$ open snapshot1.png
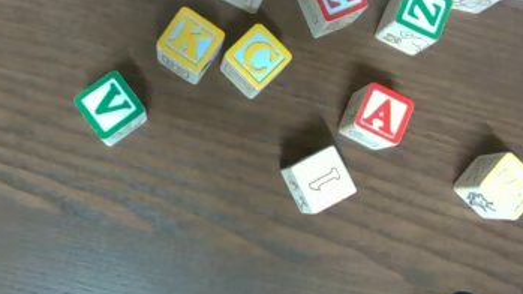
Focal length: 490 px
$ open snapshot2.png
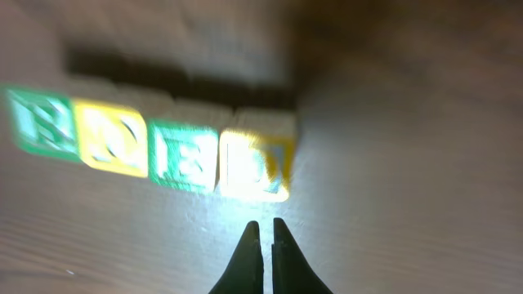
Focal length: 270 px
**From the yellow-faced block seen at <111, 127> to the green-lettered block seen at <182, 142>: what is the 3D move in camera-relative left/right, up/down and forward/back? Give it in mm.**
Right by 29 mm, down by 6 mm, back by 1 mm

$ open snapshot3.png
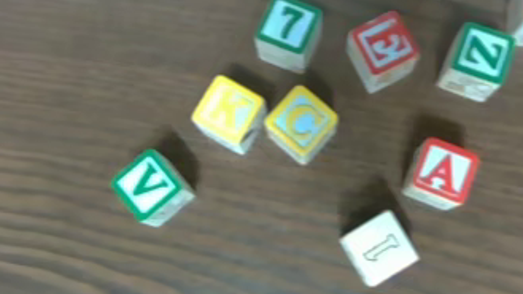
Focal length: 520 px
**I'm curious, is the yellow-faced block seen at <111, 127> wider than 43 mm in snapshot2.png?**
No

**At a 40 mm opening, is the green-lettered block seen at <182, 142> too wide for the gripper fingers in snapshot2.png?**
No

